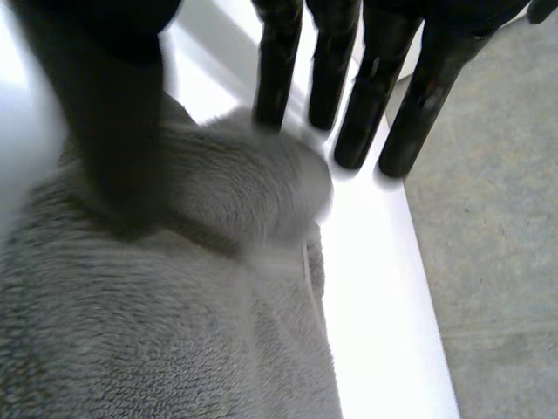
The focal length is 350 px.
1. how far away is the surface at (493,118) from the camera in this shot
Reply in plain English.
The depth is 664 mm.
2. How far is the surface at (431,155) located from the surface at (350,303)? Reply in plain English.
About 486 mm, straight-line.
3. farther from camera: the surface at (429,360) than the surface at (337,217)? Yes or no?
yes
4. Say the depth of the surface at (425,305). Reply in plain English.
Roughly 573 mm from the viewpoint.
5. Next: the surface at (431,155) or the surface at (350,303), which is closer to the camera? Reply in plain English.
the surface at (350,303)
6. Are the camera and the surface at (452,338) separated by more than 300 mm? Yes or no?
yes
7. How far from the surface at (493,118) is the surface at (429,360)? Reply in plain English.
The distance is about 474 mm.
